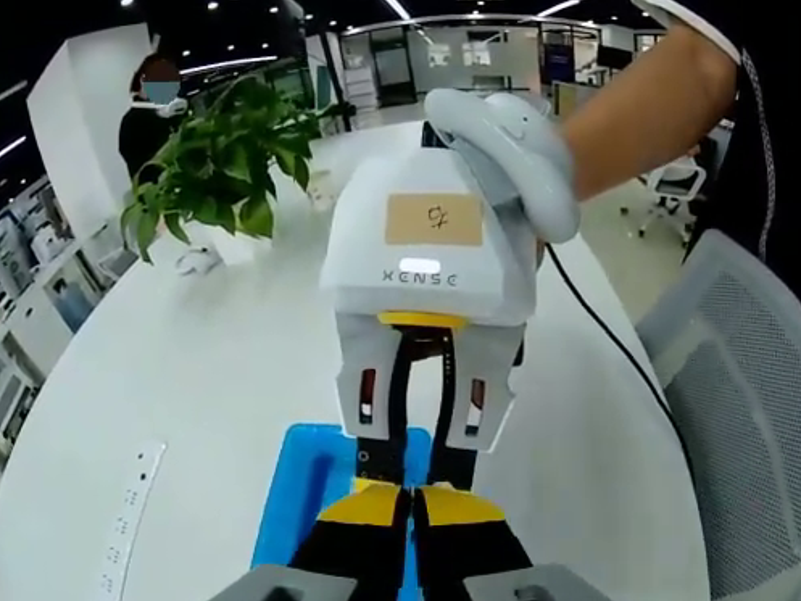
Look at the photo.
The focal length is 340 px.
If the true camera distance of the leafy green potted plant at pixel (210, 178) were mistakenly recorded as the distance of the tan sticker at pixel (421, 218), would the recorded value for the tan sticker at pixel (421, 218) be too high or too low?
Too high.
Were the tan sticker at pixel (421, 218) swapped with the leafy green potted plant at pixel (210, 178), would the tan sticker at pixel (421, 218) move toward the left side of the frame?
Yes.
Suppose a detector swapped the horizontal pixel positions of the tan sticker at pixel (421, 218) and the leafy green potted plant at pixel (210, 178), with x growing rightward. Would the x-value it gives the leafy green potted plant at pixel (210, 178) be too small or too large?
Too large.
